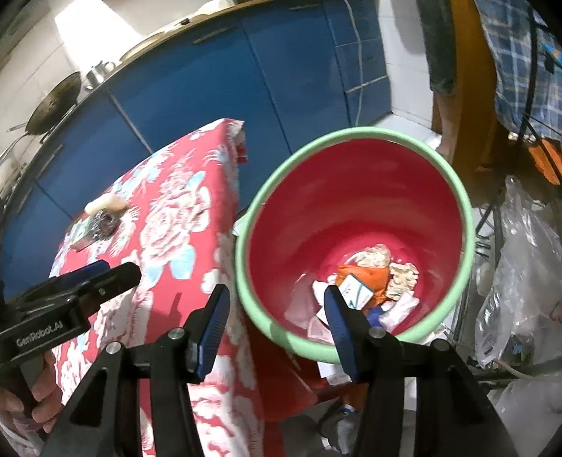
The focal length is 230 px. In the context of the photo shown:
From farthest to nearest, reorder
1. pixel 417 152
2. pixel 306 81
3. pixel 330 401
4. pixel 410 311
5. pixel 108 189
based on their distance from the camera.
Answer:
pixel 306 81 → pixel 330 401 → pixel 108 189 → pixel 410 311 → pixel 417 152

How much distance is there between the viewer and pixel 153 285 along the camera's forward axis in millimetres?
197

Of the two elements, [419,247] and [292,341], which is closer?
[292,341]

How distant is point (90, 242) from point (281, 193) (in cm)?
36.0

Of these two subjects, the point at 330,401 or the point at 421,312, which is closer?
the point at 421,312

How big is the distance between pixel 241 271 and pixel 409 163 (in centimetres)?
22.2

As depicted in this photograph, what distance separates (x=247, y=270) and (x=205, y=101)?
0.646 metres

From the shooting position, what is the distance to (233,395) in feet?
0.406

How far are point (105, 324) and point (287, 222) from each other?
0.281 m

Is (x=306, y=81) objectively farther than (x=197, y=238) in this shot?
Yes

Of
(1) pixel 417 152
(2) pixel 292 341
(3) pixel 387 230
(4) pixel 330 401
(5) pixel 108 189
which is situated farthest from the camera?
(4) pixel 330 401

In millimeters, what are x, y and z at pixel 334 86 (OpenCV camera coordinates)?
(245, -643, 855)

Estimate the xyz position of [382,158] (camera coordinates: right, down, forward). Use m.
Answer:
(0.126, -0.087, 0.250)

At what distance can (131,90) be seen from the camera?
466mm

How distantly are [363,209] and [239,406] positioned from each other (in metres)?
0.325

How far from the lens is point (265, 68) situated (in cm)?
65.8

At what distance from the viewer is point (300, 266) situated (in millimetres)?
383

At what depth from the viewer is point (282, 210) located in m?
0.304

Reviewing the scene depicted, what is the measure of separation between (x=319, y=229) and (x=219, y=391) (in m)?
0.295

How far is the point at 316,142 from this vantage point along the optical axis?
26.5 centimetres

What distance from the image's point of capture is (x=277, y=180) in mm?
280

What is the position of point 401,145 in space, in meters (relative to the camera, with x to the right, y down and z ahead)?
(0.134, -0.093, 0.214)

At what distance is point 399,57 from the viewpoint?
819 mm
